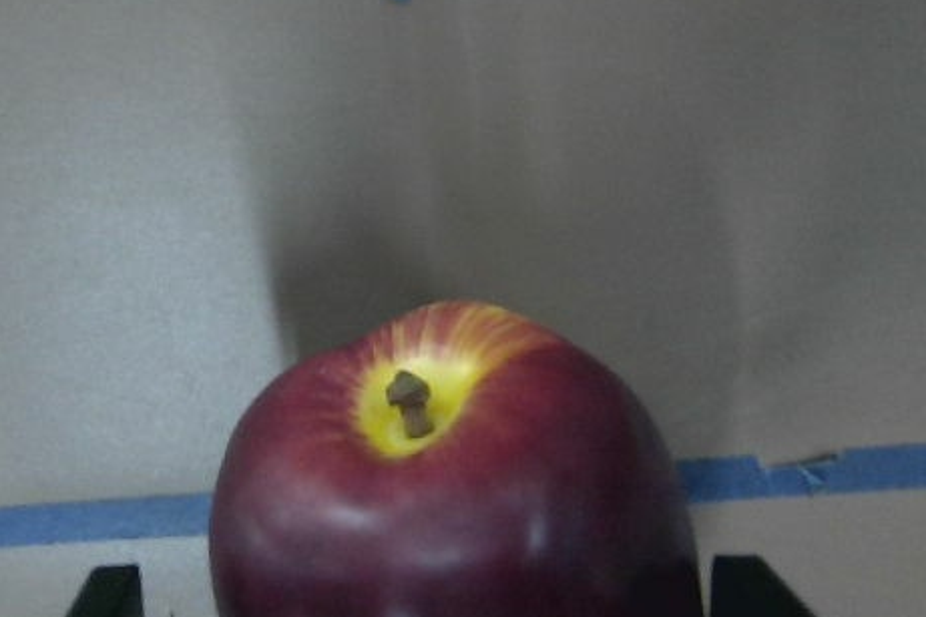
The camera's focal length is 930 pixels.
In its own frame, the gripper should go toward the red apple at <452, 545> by 0.1 cm to the right and 2.3 cm up.
